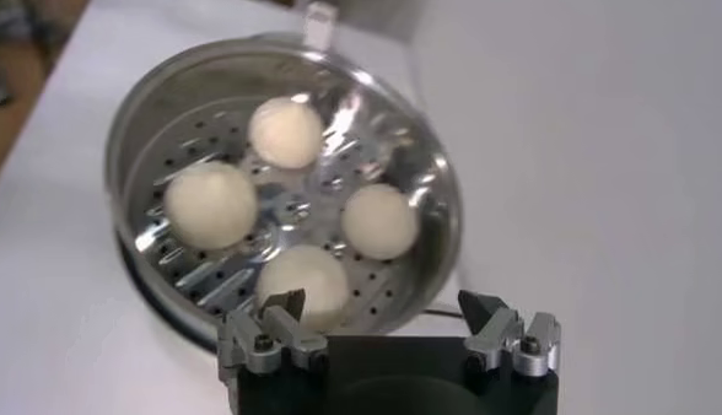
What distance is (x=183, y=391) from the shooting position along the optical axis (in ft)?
1.350

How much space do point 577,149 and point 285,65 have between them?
350 millimetres

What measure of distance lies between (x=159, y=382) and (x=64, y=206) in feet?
0.757

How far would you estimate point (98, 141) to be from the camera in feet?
1.681

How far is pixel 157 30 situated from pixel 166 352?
493 millimetres

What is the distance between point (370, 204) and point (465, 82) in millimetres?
440

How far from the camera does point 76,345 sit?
40.2cm

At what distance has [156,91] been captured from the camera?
12.63 inches

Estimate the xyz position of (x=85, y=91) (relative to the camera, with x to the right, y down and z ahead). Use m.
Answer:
(-0.373, -0.157, 0.540)

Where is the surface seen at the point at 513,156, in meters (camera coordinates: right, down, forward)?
(0.222, -0.074, 0.579)

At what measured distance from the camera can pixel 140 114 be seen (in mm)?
314

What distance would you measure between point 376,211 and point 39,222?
1.244 feet

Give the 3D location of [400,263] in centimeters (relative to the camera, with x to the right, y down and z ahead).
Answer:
(3.9, 5.4, 39.2)

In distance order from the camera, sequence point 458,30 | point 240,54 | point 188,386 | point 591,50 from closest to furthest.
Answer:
point 240,54, point 188,386, point 591,50, point 458,30

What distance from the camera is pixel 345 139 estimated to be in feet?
1.432

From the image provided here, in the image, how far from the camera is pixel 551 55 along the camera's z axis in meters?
0.527

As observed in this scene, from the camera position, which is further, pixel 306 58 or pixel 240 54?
pixel 306 58

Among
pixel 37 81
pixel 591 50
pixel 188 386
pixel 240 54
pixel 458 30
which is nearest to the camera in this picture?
pixel 240 54

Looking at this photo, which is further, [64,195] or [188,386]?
[64,195]

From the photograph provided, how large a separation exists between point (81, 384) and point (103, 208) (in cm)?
19.4

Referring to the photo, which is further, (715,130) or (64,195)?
(64,195)

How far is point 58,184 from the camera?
1.546 feet

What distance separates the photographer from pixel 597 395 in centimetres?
41.1
